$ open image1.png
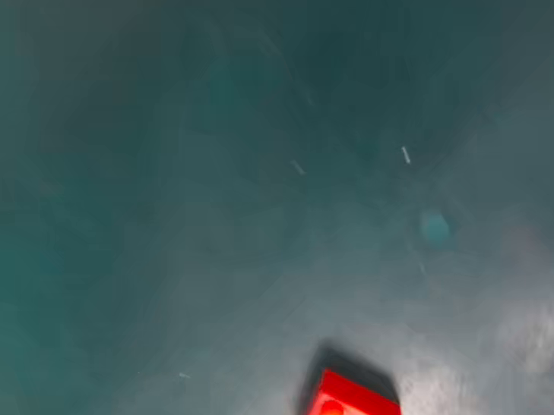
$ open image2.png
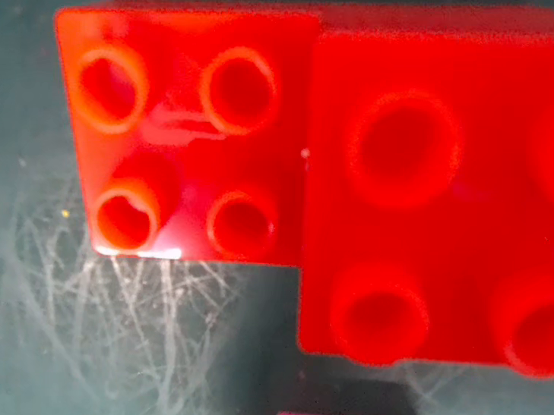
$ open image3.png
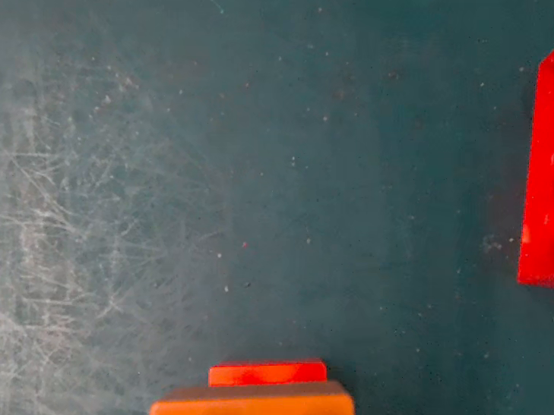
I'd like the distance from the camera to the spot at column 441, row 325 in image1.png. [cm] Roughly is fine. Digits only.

18

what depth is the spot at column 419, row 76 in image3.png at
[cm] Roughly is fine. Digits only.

17

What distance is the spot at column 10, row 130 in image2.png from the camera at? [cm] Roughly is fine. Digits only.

8

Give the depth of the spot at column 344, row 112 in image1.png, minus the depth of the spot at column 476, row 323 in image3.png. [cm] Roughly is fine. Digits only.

3

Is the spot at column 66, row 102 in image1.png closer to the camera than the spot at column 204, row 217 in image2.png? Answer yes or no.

no

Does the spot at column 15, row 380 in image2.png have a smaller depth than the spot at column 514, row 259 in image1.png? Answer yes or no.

yes

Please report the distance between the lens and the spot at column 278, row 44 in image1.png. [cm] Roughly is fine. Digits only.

18

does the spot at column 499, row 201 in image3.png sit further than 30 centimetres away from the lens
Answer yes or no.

no

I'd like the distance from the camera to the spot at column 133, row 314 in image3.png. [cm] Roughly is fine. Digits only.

15

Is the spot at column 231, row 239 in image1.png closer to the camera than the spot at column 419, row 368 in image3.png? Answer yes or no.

no

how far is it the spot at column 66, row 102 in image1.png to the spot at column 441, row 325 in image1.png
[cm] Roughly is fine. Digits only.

16

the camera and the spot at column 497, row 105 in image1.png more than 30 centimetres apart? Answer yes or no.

no

